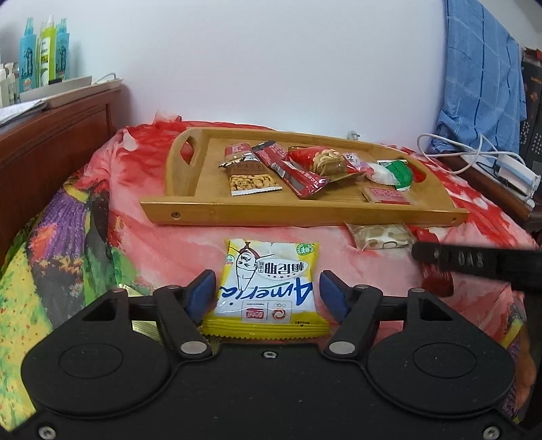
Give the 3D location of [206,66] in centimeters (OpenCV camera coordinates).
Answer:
(-15.7, -36.7, 53.7)

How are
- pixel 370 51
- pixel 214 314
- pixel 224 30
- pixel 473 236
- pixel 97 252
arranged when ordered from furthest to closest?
1. pixel 370 51
2. pixel 224 30
3. pixel 473 236
4. pixel 97 252
5. pixel 214 314

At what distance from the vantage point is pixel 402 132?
0.696m

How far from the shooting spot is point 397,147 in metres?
0.676

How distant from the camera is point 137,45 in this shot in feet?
1.534

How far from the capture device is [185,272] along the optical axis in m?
0.174

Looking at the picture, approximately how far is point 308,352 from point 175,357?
36mm

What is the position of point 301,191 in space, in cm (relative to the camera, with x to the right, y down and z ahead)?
(3.3, -2.3, 25.8)

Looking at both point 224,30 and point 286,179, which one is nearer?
point 286,179

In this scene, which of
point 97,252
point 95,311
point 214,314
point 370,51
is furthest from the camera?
point 370,51

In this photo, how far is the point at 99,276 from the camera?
14.3cm

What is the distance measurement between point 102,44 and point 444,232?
819mm

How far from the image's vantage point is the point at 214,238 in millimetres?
207

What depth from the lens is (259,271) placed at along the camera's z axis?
0.151 m

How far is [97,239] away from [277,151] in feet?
0.784

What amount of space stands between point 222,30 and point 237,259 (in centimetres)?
59.1

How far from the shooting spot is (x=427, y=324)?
63 mm

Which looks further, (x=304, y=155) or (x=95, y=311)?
(x=304, y=155)

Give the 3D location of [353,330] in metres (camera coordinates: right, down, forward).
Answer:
(0.025, 0.035, 0.068)

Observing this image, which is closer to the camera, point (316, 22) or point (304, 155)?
point (304, 155)

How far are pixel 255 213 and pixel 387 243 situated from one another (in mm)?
124

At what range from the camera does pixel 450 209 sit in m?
0.250

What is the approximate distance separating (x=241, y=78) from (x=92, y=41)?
1.438ft
